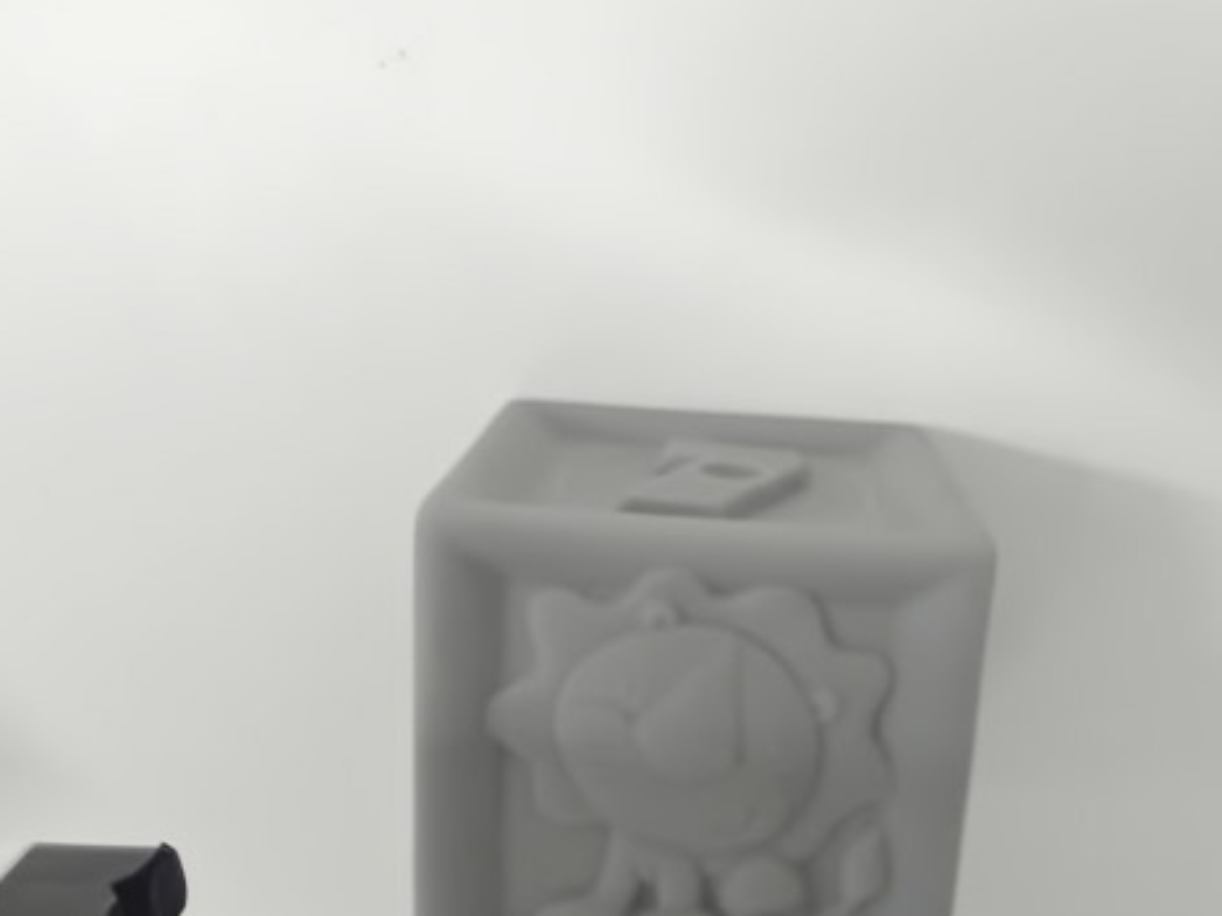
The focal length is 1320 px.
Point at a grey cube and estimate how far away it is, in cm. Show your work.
Position in the image: (705, 626)
Edges: (417, 696), (970, 730)
Apparent span = sqrt((970 - 417)**2 + (730 - 696)**2) = 554 px
Actual span ~ 5.4 cm
Depth = focal length * actual span / apparent span = 1320 * 5.4 / 554 = 12.9 cm
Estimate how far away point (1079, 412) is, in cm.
17.2
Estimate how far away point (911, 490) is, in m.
0.157
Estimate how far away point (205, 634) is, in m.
0.181
